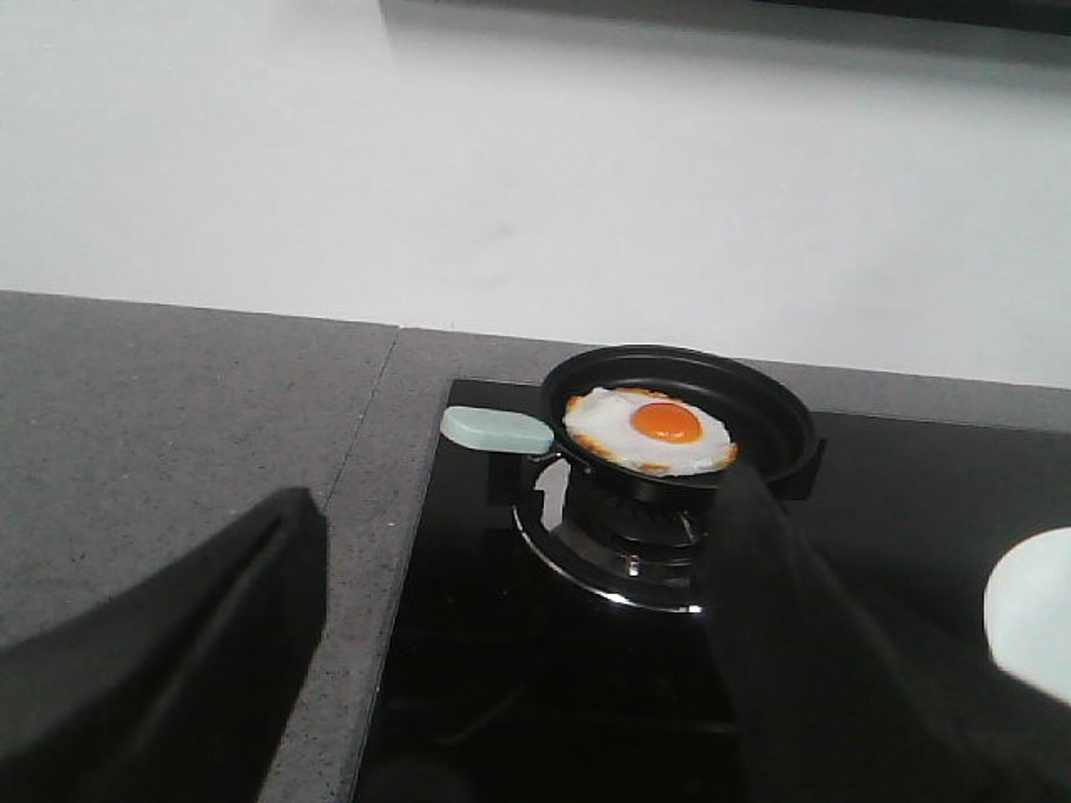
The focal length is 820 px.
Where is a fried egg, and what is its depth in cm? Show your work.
Pixel: (645, 430)
Opposite edges: (567, 404), (732, 459)
Size in the image = sqrt((732 - 567)^2 + (459 - 404)^2) = 174 px
Actual size ≈ 10.7 cm
Depth = focal length * actual size / size in the image = 820 * 10.7 / 174 = 50.4 cm
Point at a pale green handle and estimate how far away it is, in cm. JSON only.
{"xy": [474, 427], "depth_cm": 40.1}
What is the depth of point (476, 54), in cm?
66.2
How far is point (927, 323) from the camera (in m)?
0.769
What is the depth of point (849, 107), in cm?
67.7
